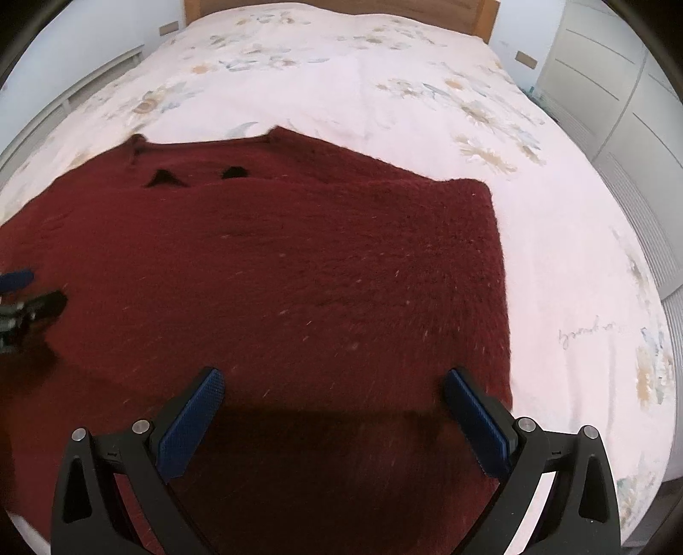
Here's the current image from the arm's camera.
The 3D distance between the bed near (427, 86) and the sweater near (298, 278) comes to 457 mm.
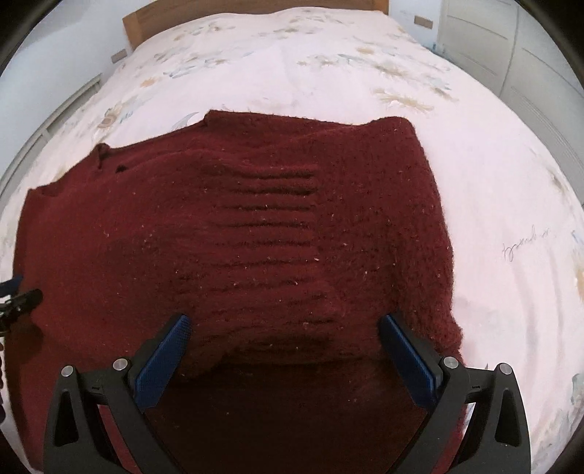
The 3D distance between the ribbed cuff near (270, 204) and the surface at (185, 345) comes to 88 mm.
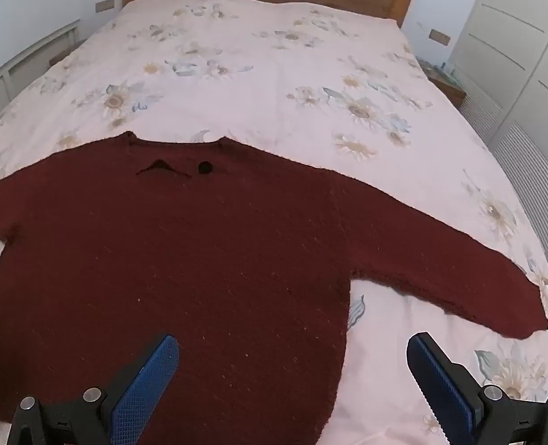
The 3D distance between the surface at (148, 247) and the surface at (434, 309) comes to 361 mm.
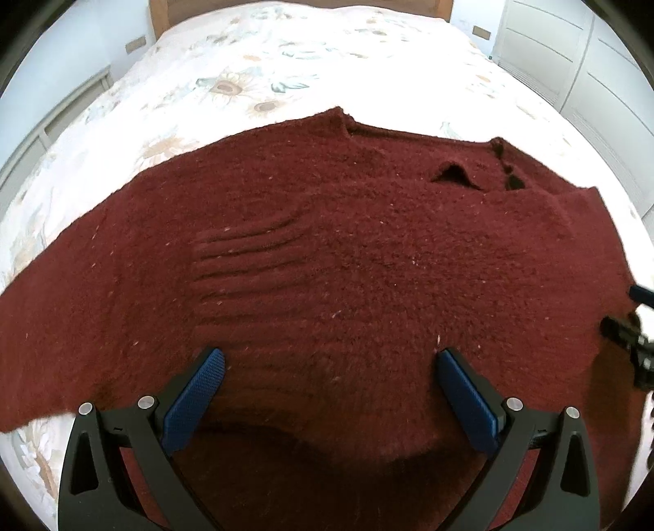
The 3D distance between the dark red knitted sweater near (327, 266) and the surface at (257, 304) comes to 40 mm.
